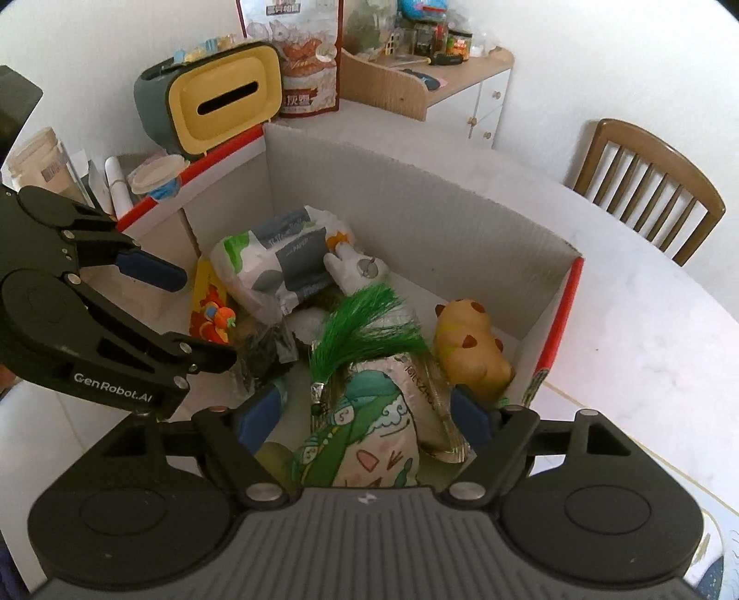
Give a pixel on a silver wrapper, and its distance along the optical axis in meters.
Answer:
(417, 383), 0.209 meters

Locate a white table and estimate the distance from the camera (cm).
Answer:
(646, 323), 28.4 cm

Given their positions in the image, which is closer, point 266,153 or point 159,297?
point 159,297

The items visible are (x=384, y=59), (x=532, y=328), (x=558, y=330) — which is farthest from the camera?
(x=384, y=59)

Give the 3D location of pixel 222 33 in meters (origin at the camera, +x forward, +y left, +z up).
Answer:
(0.442, 0.260, 0.499)

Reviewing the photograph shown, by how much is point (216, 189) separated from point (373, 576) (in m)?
0.286

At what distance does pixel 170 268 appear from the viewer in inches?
7.65

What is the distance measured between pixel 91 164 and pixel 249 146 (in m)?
0.259

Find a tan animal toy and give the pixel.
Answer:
(470, 345)

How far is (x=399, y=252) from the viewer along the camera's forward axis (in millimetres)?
284

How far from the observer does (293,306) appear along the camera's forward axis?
10.44 inches

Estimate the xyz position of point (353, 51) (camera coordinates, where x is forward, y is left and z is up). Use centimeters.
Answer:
(57.7, 2.4, 53.3)

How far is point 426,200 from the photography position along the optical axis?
234 mm

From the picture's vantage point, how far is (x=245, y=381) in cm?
21.2

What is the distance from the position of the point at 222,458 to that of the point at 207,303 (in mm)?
182

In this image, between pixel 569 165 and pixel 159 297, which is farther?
pixel 569 165

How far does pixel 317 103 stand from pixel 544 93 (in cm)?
75.9

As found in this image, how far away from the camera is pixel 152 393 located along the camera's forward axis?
111mm

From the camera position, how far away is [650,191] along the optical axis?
0.699 m

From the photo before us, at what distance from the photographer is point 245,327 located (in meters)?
0.233

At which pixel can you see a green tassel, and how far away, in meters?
(353, 320), 0.211 meters

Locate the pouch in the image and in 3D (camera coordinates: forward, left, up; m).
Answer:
(364, 443), at (0.162, 0.000, -0.067)
